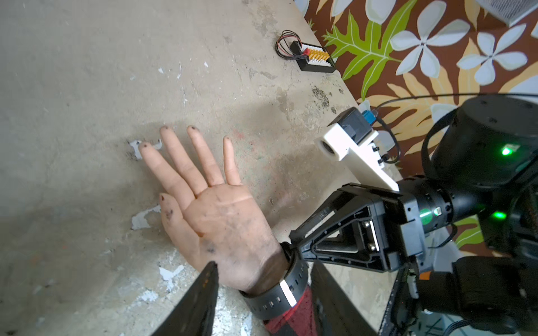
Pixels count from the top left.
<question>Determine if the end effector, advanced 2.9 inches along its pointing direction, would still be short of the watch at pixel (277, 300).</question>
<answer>no</answer>
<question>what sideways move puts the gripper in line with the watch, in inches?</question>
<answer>Roughly 0.3 inches right for the watch.</answer>
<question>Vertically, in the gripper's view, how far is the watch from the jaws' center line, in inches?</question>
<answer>It's 3.1 inches down.</answer>
